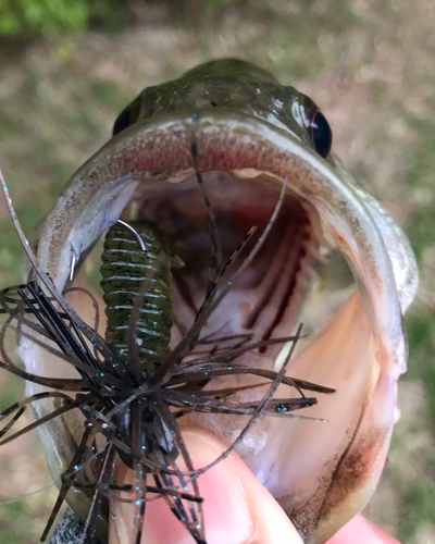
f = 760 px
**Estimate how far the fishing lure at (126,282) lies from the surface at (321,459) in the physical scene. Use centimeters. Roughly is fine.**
7

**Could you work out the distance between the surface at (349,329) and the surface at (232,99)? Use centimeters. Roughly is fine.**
6

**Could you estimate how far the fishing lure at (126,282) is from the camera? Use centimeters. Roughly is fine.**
18

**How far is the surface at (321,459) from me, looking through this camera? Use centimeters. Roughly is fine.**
19

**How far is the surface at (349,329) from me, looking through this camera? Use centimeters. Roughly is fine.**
19

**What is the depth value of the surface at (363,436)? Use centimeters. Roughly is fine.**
18

